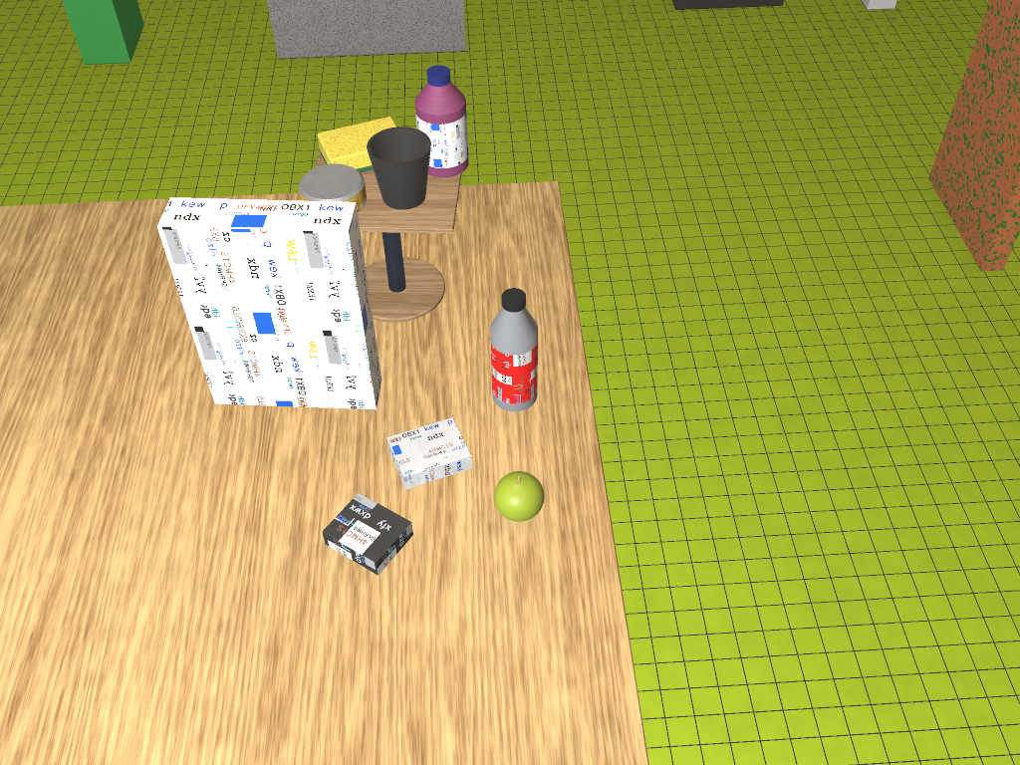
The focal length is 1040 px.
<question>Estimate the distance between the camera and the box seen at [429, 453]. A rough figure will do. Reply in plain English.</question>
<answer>The distance between the camera and the box seen at [429, 453] comes out to 1.3 m.</answer>
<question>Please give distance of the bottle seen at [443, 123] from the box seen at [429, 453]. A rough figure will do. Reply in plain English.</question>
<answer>The bottle seen at [443, 123] and the box seen at [429, 453] are 0.4 m apart.</answer>
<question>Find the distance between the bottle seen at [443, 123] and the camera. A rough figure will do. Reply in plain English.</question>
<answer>The estimated depth of the bottle seen at [443, 123] from the camera is 1.3 m.</answer>
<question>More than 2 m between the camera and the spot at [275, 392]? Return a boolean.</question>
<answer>false</answer>
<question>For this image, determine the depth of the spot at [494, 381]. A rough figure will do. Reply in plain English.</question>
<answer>From the lens, the spot at [494, 381] is about 1.4 m away.</answer>
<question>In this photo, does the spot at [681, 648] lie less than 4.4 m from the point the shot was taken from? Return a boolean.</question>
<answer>true</answer>
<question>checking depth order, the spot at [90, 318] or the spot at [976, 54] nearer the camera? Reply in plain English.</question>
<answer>Checking the spot at [90, 318] against the spot at [976, 54], the one with less depth is the spot at [90, 318].</answer>
